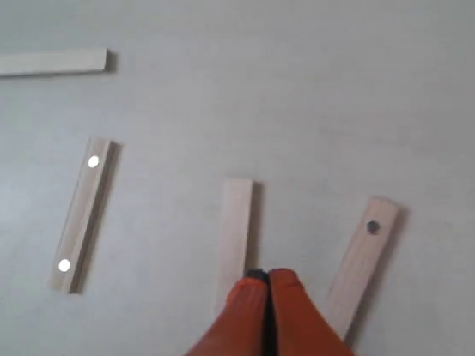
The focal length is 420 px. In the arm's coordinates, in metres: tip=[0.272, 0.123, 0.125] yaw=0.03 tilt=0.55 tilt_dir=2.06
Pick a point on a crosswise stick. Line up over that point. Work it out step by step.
Crosswise stick: pixel (51, 62)
Spot straight below the gripper: (326, 270)
Gap right in the image ~ -0.214 m
Gap up in the image ~ 0.152 m
Image right, in the arm's axes = (cos(yaw), sin(yaw)) = (cos(0.03), sin(0.03)) = (1.000, 0.030)
Image up, in the arm's axes = (-sin(yaw), cos(yaw)) = (-0.030, 1.000)
Move = gap right * image right + gap up * image up = -0.214 * (1.000, 0.030) + 0.152 * (-0.030, 1.000) = (-0.219, 0.146) m
Goal = tip + move = (0.272, 0.123) + (-0.219, 0.146) = (0.053, 0.269) m
Length of the move = sqrt((-0.219)**2 + 0.146**2) = 0.263 m
Lined up before the move (within 0.02 m)? 0.263 >= 0.02, so no
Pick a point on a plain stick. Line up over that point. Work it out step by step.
Plain stick: pixel (233, 236)
Spot straight below the gripper: (326, 270)
Gap right in the image ~ -0.060 m
Gap up in the image ~ 0.020 m
Image right, in the arm's axes = (cos(yaw), sin(yaw)) = (cos(0.03), sin(0.03)) = (1.000, 0.030)
Image up, in the arm's axes = (-sin(yaw), cos(yaw)) = (-0.030, 1.000)
Move = gap right * image right + gap up * image up = -0.060 * (1.000, 0.030) + 0.020 * (-0.030, 1.000) = (-0.061, 0.018) m
Goal = tip + move = (0.272, 0.123) + (-0.061, 0.018) = (0.211, 0.141) m
Length of the move = sqrt((-0.061)**2 + 0.018**2) = 0.064 m
Lined up before the move (within 0.02 m)? 0.064 >= 0.02, so no
